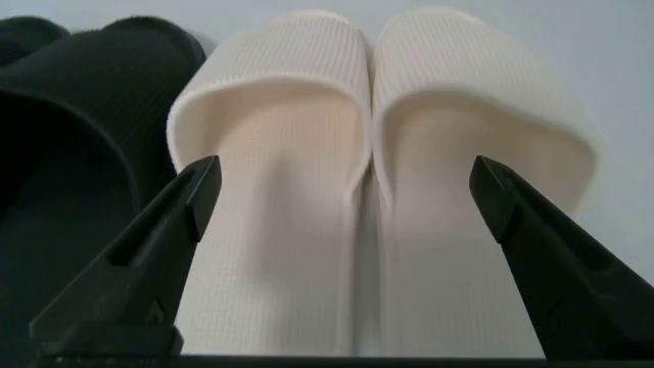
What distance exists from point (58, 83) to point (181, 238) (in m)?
0.104

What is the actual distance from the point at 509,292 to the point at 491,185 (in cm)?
7.0

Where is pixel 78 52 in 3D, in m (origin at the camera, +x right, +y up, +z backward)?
(-0.119, 0.063, -0.160)

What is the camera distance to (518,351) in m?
0.137

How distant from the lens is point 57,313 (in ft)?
0.203

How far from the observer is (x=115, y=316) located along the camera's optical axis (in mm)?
62

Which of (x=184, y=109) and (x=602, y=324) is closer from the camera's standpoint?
(x=602, y=324)

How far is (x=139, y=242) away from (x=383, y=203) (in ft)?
0.396

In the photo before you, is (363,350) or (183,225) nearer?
(183,225)

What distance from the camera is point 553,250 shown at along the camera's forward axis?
0.263 feet

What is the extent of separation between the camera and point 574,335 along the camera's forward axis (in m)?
0.074

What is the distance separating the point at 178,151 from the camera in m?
0.148

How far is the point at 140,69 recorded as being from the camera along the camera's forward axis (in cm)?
16.7

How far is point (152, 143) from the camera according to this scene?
0.150m

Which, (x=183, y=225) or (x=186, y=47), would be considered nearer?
(x=183, y=225)

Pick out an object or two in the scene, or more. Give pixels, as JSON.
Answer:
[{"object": "white slippers", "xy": [276, 235]}]

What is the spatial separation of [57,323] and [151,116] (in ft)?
0.376

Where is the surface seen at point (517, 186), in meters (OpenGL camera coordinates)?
(0.058, -0.001, -0.100)
